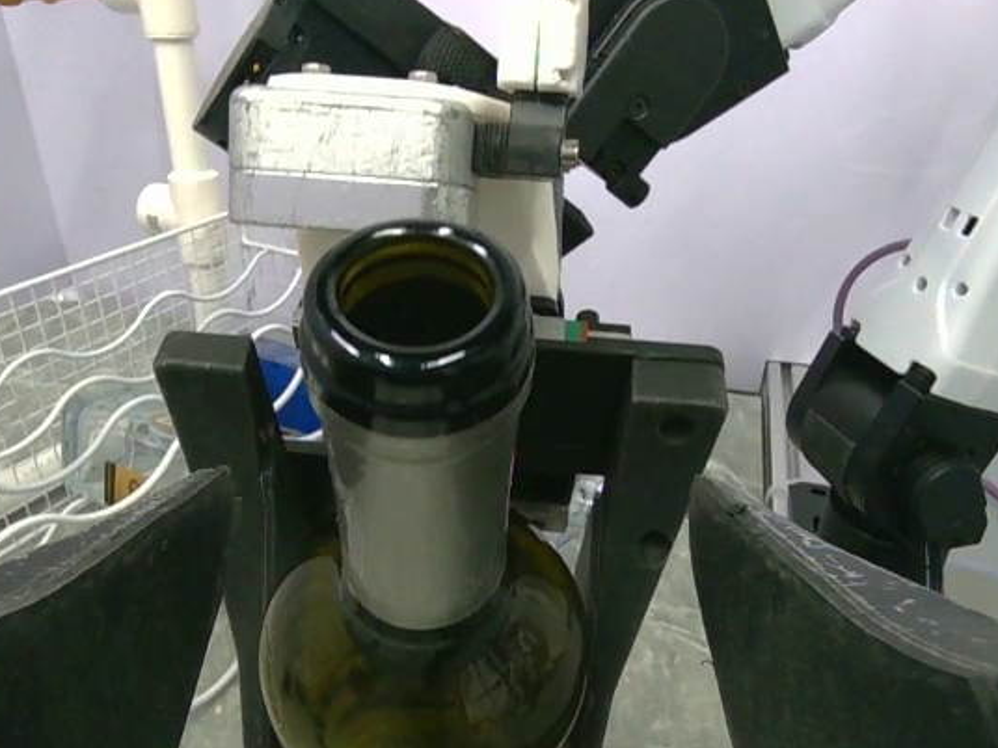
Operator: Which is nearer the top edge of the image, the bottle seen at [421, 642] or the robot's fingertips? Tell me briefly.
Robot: The robot's fingertips are closer to the top edge than the bottle seen at [421, 642].
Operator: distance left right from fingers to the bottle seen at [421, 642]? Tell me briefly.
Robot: Roughly 7 mm left for the bottle seen at [421, 642].
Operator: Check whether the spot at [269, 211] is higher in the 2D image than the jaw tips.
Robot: Yes.
